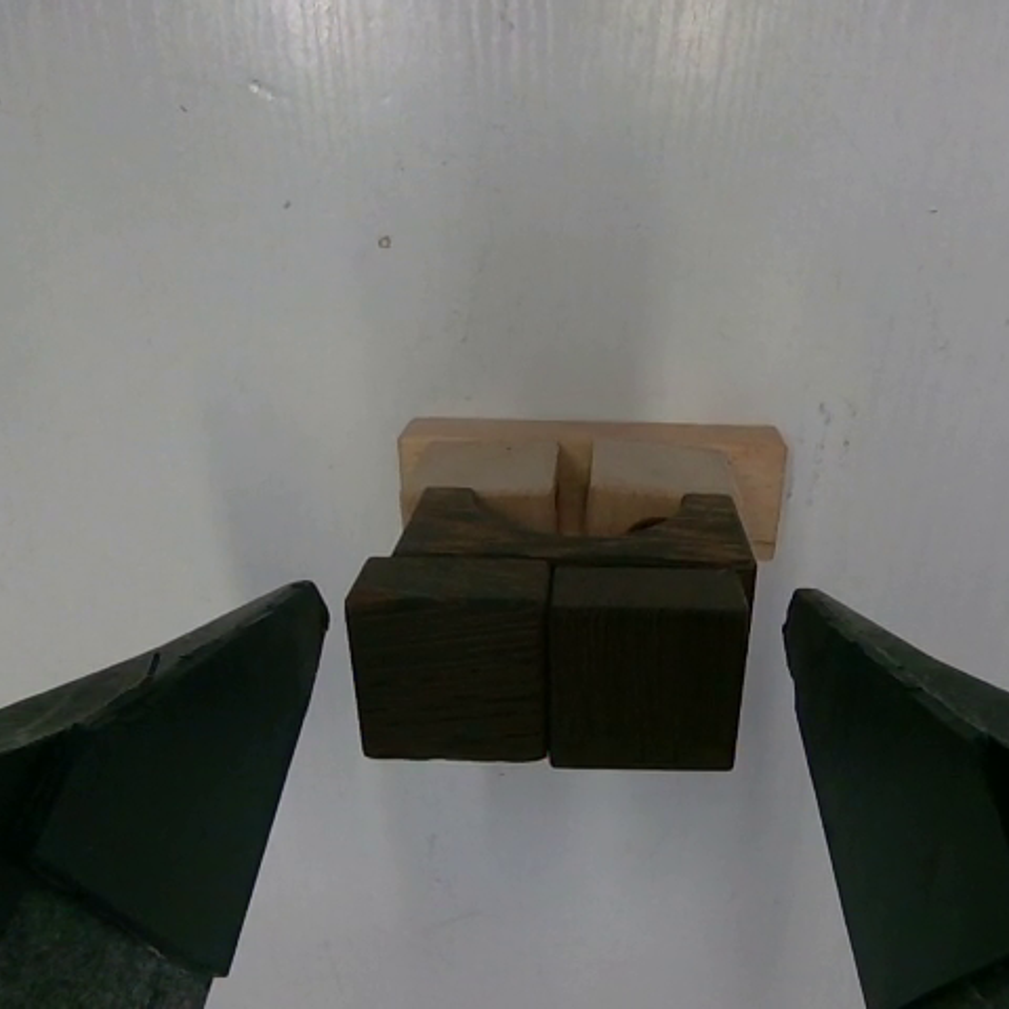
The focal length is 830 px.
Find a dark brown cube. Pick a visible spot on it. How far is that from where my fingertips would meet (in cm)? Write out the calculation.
Where the fingertips would meet: pixel (550, 603), depth ≈ 14.9 cm
Dark brown cube: pixel (444, 629), depth ≈ 12.1 cm
Forward = object depth - fingertip depth = 12.1 - 14.9 = -2.8 cm
Right of the fingertips ≈ -1.5 cm
Down from the fingertips ≈ 0.0 cm
Distance = √(forward² + right² + down²) = √((-2.8)² + (-1.5)² + 0.0²) = 3.2 cm
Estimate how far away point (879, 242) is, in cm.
18.2
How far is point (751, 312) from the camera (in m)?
0.189
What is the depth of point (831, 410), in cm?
19.8
